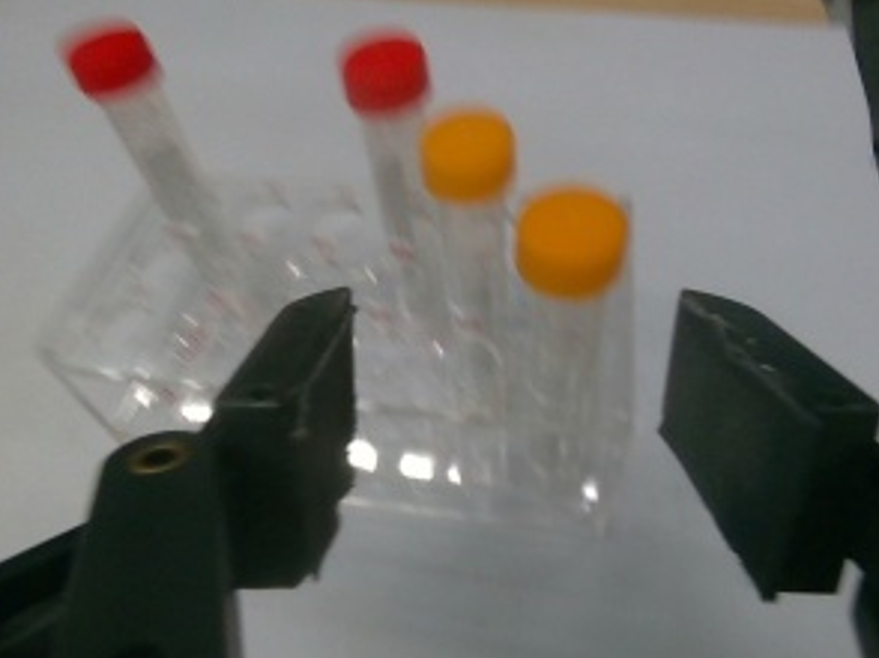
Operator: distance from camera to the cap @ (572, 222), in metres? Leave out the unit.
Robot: 0.123
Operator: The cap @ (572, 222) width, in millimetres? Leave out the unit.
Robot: 20
